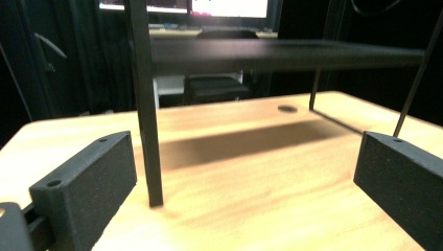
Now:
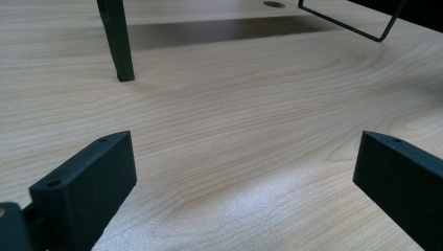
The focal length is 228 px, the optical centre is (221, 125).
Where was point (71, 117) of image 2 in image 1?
hidden
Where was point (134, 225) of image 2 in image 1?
out of view
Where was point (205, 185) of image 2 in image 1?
out of view
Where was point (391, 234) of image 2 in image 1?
out of view
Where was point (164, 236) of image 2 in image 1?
out of view
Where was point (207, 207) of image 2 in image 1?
out of view
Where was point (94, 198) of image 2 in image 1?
on the gripper
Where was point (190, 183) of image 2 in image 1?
out of view
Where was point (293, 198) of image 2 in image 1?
out of view
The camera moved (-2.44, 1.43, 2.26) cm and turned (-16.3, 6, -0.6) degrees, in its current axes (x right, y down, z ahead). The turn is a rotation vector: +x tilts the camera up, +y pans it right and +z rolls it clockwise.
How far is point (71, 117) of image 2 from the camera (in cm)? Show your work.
Match in image 1: hidden, so can't triangulate
Estimated depth ≈ 22.8 cm
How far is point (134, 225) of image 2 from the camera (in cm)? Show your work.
Match in image 1: out of view, so can't triangulate
Estimated depth ≈ 15.6 cm
